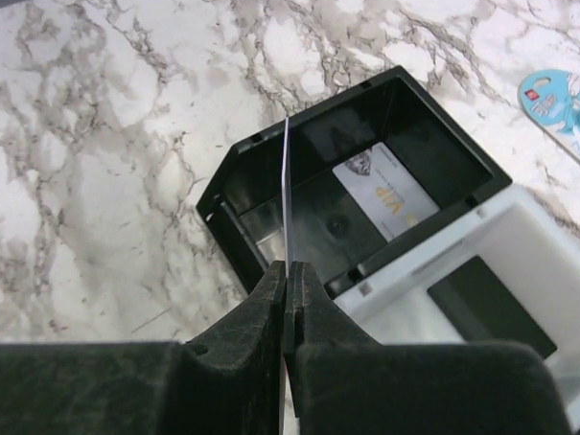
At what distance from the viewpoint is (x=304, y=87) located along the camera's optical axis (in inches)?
15.64

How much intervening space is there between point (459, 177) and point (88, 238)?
0.29 meters

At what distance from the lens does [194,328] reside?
30.2cm

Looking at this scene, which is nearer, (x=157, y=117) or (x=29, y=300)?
(x=29, y=300)

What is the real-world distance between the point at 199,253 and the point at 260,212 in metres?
0.06

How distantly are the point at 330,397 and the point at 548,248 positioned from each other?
265 mm

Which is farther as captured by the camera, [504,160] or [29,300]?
[504,160]

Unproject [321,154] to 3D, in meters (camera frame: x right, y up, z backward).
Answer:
(0.025, 0.049, -0.327)

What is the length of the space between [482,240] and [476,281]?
0.106 feet

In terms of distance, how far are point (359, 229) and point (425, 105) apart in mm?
105

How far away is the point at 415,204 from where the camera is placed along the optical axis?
335mm

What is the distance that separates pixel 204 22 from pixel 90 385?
46.7cm

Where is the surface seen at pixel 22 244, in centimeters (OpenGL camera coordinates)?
(-21.0, -2.2, -33.5)

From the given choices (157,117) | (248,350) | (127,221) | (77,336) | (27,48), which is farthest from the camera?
(27,48)

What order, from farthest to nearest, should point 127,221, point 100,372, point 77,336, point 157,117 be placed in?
1. point 157,117
2. point 127,221
3. point 77,336
4. point 100,372

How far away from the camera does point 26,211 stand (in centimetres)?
34.8

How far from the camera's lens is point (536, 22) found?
431 millimetres

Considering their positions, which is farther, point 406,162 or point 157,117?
point 157,117

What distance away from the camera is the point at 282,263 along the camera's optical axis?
0.14 m

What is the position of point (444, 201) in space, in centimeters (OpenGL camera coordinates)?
(12.2, 1.2, -32.2)

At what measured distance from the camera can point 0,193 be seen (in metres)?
0.36

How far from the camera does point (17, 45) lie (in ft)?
1.41

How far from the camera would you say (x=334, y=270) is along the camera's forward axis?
315 millimetres
